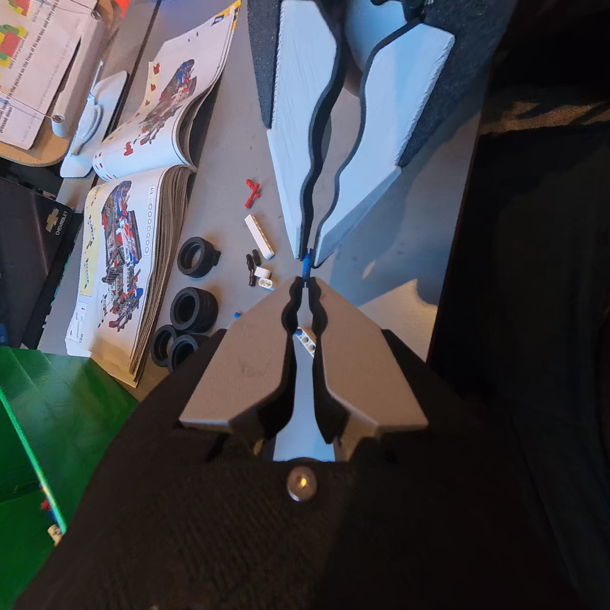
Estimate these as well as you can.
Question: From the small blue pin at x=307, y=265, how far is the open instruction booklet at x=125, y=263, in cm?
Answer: 28.2 cm or so.

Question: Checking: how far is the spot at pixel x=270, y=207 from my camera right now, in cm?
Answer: Somewhere near 24.7 cm.

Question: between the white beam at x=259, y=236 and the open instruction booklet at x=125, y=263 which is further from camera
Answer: Probably the open instruction booklet.

